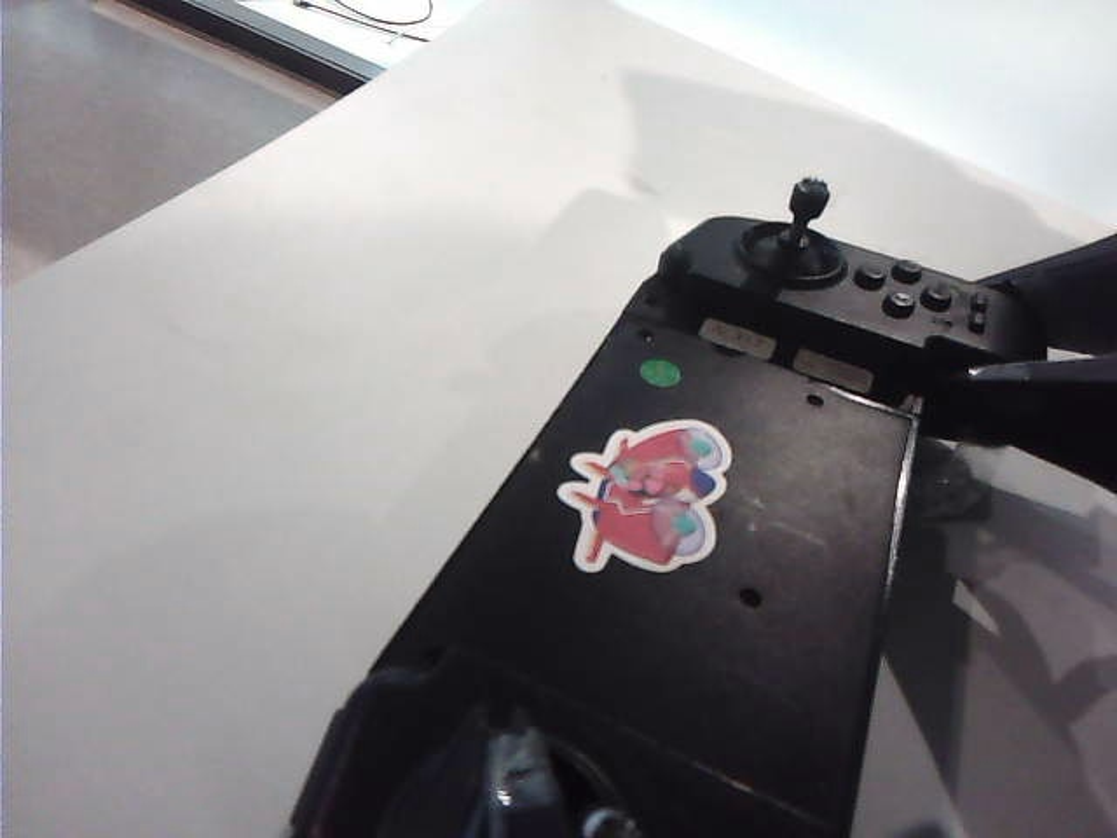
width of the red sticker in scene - 3.4 cm
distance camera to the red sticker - 16.4 cm
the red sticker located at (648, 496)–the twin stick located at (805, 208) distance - 9.7 cm
